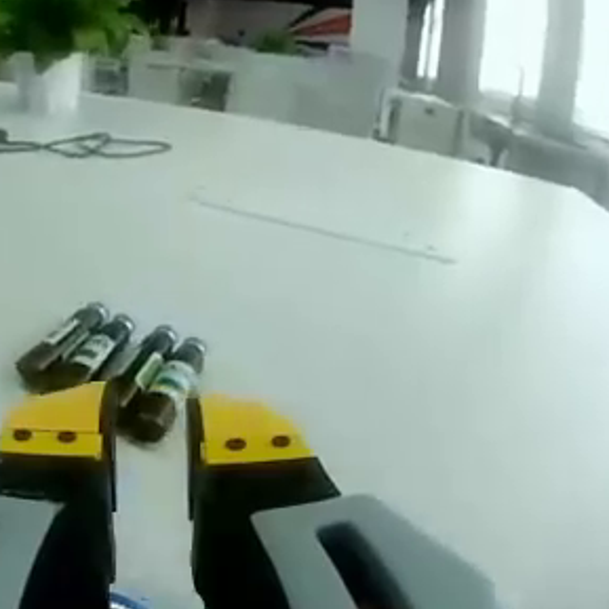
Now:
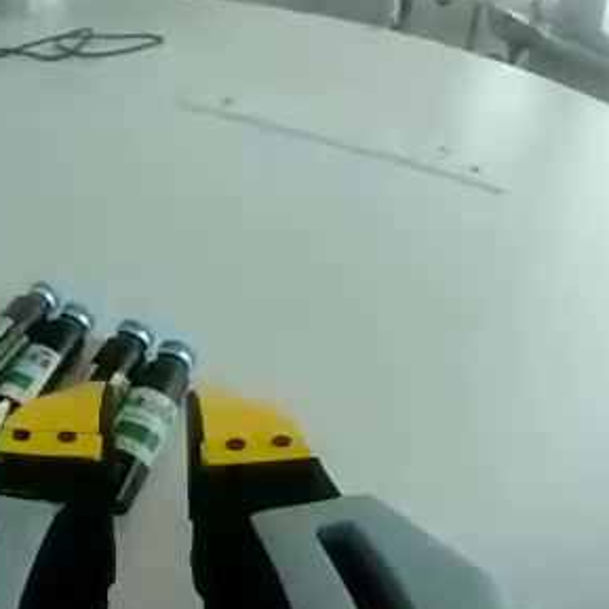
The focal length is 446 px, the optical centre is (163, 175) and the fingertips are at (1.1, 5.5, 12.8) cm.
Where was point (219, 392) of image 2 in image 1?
[220, 395]
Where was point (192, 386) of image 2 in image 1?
[194, 389]
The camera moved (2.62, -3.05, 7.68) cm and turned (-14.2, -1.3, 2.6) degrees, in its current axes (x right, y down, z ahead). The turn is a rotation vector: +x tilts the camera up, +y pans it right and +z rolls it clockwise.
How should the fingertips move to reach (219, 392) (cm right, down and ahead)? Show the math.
Match in image 1: (220, 395)
Lens distortion: large, but it has little effect on this depth
Without the rotation = (220, 395) rotated by (14.2, 1.3, -2.6) degrees = (232, 268)
Parallax in y = 268 − 392 = -124 px
Pixels from centre = 268 − 175 = 93 px
Depth = (focal length × move down − pixels from centre × move ahead) ÷ parallax = (446 × (-3.05) − 93 × 7.68) ÷ (-124) = (-1360.3 − 714.24) ÷ (-124) = -2074.54 ÷ (-124) = 16.7 cm
Right of the camera ≈ 2.3 cm
Down from the camera ≈ 8.9 cm
Offset = (right, down, depth) − fingertips = (2.3, 8.9, 16.7) − (1.1, 5.5, 12.8) = (1.2, 3.4, 3.9) cm
Between the fingers? no
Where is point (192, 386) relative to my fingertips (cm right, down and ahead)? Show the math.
Match in image 1: (194, 389)
Lens distortion: large, but it has little effect on this depth
Without the rotation = (194, 389) rotated by (14.2, 1.3, -2.6) degrees = (208, 264)
Parallax in y = 264 − 386 = -122 px
Pixels from centre = 264 − 175 = 89 px
Depth = (focal length × move down − pixels from centre × move ahead) ÷ parallax = (446 × (-3.05) − 89 × 7.68) ÷ (-122) = (-1360.3 − 683.52) ÷ (-122) = -2043.82 ÷ (-122) = 16.8 cm
Right of the camera ≈ 1.2 cm
Down from the camera ≈ 8.7 cm
Offset = (right, down, depth) − fingertips = (1.2, 8.7, 16.8) − (1.1, 5.5, 12.8) = (0.1, 3.2, 4.0) cm
Between the fingers? no
